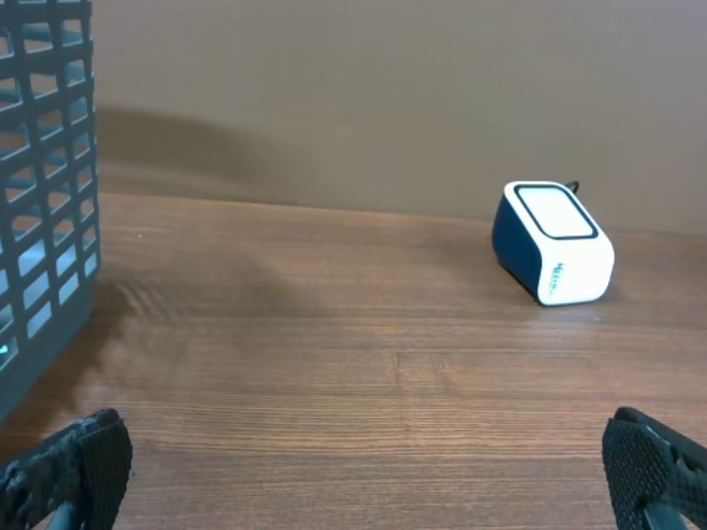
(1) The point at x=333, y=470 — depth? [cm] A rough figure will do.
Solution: Approx. 29 cm.
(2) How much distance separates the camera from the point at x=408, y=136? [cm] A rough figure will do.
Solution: Approx. 58 cm.
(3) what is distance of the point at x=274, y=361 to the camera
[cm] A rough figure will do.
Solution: Approx. 37 cm.
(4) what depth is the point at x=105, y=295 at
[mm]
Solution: Approx. 418 mm.
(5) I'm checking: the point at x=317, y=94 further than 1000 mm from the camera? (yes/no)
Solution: No.
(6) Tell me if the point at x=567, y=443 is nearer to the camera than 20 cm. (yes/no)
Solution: No.
